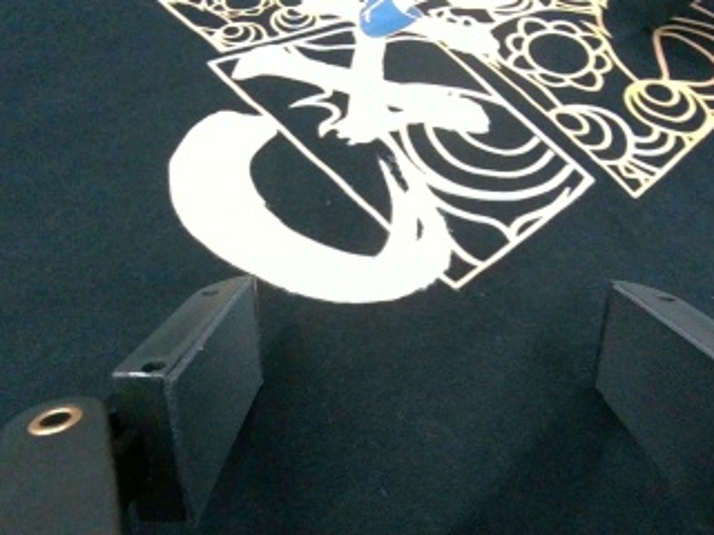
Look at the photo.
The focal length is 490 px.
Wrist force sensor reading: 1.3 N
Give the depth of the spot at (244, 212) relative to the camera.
125 millimetres
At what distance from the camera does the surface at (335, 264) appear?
117 millimetres
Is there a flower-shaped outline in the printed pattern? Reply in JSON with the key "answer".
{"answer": "yes"}
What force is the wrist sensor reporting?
The wrist sensor is reporting a force of 1.3 N.
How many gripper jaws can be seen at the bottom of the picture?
Two gripper jaws can be seen.
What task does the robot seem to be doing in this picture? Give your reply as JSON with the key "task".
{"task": "reaching toward a dark printed fabric with an open gripper, perhaps to handle it"}
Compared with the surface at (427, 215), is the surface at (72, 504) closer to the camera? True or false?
True
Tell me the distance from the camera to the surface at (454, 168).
132 millimetres
